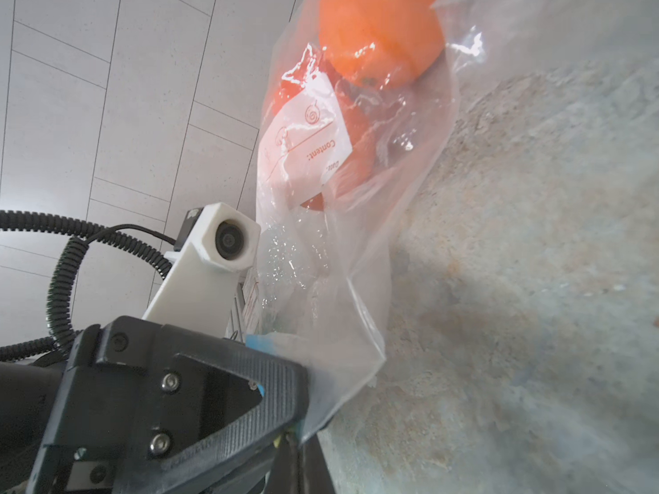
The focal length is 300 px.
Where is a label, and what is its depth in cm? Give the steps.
Pixel: (305, 145)
Endpoints: (270, 184), (339, 106)
Apparent size = sqrt((339 - 270)^2 + (184 - 106)^2) = 104 px
Real size: about 6.8 cm
Distance = focal length * real size / apparent size = 300 * 6.8 / 104 = 19.6 cm
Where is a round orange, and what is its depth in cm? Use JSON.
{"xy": [379, 26], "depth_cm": 16.4}
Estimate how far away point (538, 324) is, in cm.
10.2
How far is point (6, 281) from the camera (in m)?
0.556
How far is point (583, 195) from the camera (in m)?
0.099
